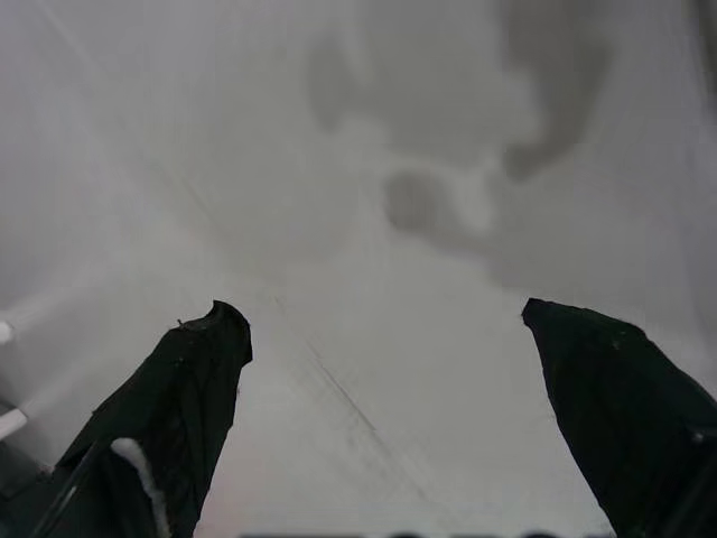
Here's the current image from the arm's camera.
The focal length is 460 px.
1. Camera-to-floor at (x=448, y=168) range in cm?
18.8 cm
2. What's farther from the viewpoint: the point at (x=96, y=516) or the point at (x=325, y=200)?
The point at (x=325, y=200)
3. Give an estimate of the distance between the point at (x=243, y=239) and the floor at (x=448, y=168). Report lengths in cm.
14.1 cm
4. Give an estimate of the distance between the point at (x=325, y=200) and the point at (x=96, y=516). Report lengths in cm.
18.5 cm
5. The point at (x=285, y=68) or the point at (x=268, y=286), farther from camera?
The point at (x=268, y=286)
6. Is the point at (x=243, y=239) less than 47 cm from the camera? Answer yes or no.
Yes
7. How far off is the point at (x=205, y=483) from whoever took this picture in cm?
7.8 cm
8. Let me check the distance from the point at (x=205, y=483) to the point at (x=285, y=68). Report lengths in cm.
18.4 cm
